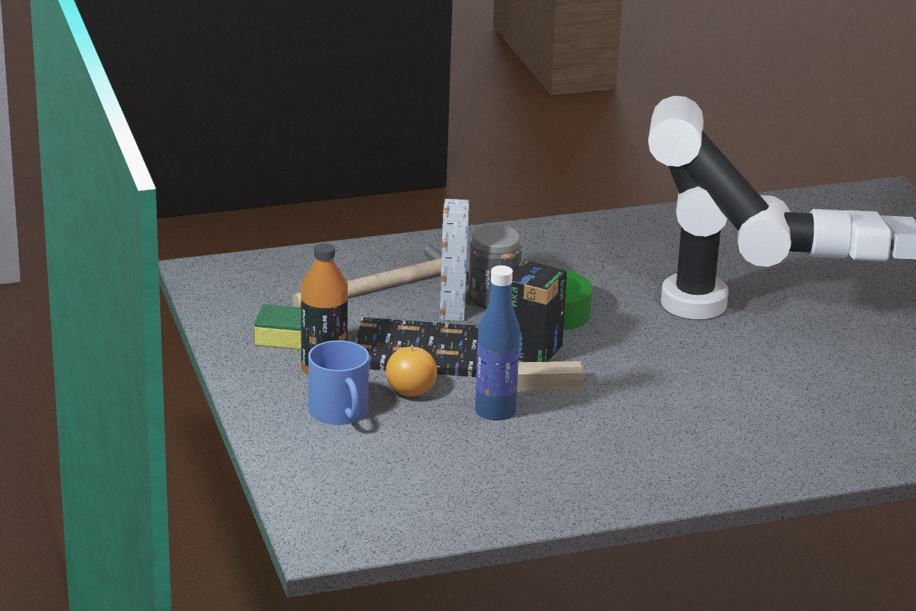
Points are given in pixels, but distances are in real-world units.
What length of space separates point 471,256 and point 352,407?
1.446 ft

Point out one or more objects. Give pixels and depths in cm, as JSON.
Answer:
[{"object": "mug", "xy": [338, 382], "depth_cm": 324.5}, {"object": "jar", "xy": [489, 255], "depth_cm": 354.6}]

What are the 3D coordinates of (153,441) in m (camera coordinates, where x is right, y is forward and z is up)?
(-0.371, 2.773, -0.165)

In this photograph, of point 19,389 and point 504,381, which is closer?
point 504,381

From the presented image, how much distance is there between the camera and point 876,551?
166.77 inches

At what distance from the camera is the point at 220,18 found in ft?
16.824

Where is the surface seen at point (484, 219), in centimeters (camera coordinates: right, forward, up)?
(6.3, 537.5, 20.3)

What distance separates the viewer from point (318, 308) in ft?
10.937

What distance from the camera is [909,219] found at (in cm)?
354.6

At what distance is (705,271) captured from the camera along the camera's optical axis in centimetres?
356.3

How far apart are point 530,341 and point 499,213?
6.534ft

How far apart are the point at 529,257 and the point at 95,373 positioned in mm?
847

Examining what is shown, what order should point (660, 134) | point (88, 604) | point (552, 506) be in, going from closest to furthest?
1. point (552, 506)
2. point (660, 134)
3. point (88, 604)

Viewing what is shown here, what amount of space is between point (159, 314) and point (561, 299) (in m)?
0.908

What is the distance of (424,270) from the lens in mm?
3658

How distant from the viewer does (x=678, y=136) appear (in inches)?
135.50

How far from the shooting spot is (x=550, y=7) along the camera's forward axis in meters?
5.927

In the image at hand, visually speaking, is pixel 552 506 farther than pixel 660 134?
No
